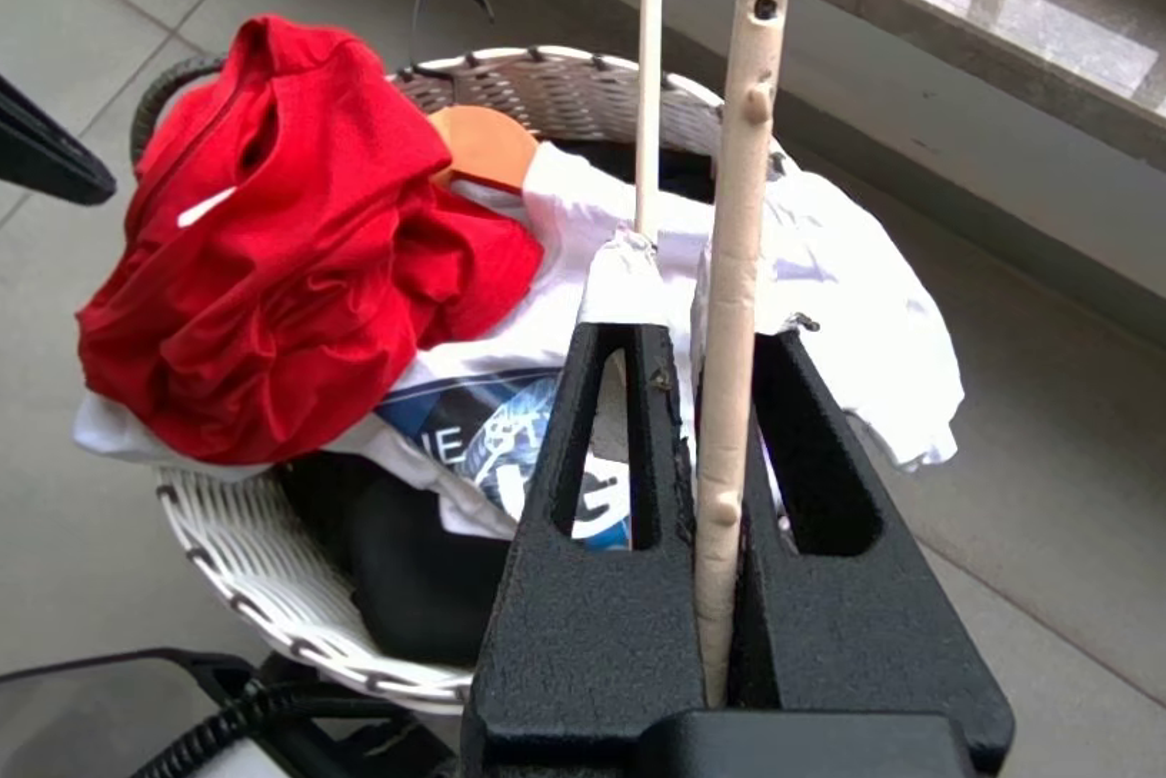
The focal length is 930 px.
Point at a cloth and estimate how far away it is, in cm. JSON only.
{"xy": [305, 268], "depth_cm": 40.6}
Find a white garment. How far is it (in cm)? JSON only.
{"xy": [452, 432], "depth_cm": 44.7}
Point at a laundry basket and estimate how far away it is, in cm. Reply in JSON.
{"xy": [566, 89], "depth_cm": 53.6}
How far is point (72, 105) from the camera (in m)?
1.016
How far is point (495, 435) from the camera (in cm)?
44.7
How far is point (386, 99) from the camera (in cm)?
44.7
